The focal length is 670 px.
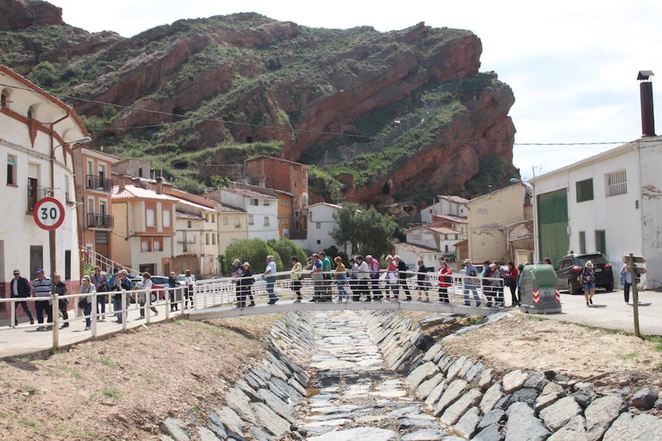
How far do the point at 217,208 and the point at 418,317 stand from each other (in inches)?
1728

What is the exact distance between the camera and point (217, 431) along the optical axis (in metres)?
12.4

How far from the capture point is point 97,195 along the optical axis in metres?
44.9

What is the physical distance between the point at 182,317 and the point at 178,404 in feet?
34.4

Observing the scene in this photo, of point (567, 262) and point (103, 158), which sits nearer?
point (567, 262)

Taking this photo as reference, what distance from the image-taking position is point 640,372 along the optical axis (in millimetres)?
11828

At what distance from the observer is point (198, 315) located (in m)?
23.3

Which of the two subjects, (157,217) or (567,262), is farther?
(157,217)

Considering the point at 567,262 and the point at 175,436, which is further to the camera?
the point at 567,262

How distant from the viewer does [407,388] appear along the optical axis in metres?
20.3

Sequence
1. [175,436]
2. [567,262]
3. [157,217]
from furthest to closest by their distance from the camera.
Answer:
[157,217], [567,262], [175,436]

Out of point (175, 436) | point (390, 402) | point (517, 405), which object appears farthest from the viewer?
point (390, 402)

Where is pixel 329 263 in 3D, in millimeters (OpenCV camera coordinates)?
(-48, 1676, 26000)

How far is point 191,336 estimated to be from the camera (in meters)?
19.5

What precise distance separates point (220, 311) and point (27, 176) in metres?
8.95

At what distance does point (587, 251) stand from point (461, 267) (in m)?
28.0

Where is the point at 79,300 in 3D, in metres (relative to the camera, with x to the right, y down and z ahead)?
(-7.41, 2.35, 19.62)

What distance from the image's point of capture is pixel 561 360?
1416 cm

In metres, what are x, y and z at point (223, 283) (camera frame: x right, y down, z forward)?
(-3.98, 2.36, 24.75)

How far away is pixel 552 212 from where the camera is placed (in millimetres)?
37750

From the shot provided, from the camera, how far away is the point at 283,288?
24.3 m

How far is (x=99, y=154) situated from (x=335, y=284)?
84.3 feet

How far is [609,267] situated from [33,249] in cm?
2289
